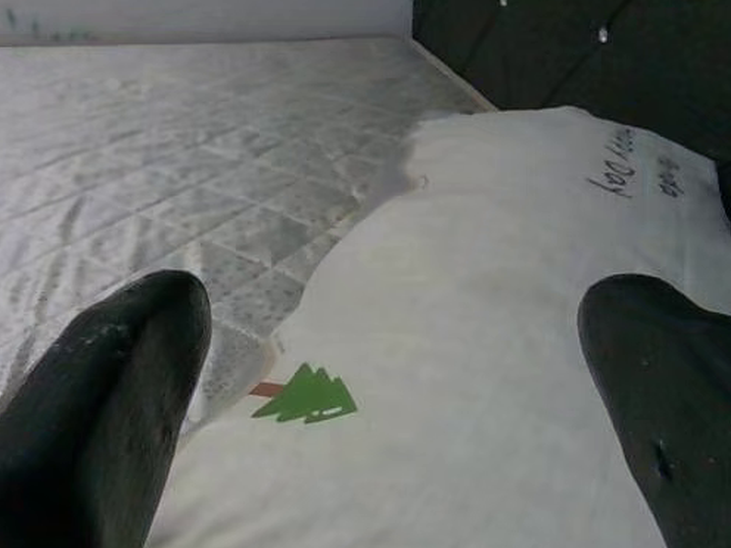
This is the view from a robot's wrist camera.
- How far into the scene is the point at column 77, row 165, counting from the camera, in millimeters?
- The point at column 77, row 165 sits about 757 mm away.
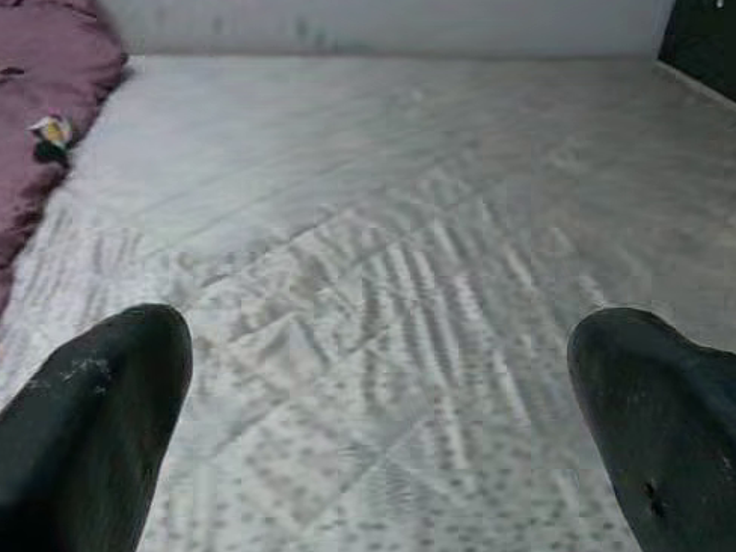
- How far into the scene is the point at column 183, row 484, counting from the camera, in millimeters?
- The point at column 183, row 484 sits about 458 mm away.
